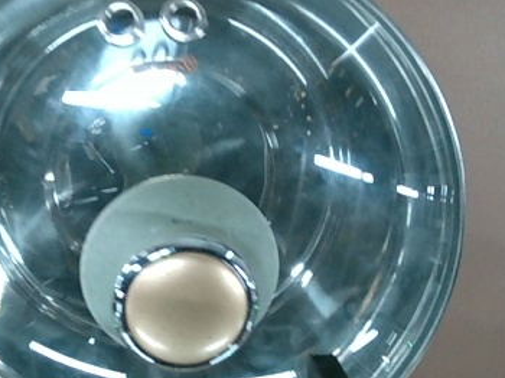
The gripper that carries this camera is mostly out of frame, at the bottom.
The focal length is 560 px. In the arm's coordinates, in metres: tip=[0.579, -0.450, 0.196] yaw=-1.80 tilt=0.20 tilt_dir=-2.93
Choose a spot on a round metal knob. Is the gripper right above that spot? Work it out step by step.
Round metal knob: pixel (185, 302)
Going straight down, the gripper lands at: (143, 343)
Offset right in the picture ≈ 0.014 m
Offset up in the picture ≈ 0.012 m
Picture right, in the arm's axes = (cos(yaw), sin(yaw)) = (cos(-1.80), sin(-1.80)) = (-0.227, -0.974)
Picture up, in the arm's axes = (-sin(yaw), cos(yaw)) = (0.974, -0.227)
Move = offset right × picture right + offset up × picture up = 0.014 × (-0.227, -0.974) + 0.012 × (0.974, -0.227) = (0.009, -0.016) m
Target = tip + move = (0.579, -0.450) + (0.009, -0.016) = (0.588, -0.466) m
Distance to move = √(0.009² + (-0.016)²) = 0.018 m
Lined up (within 0.02 m)? 0.018 < 0.02, so yes
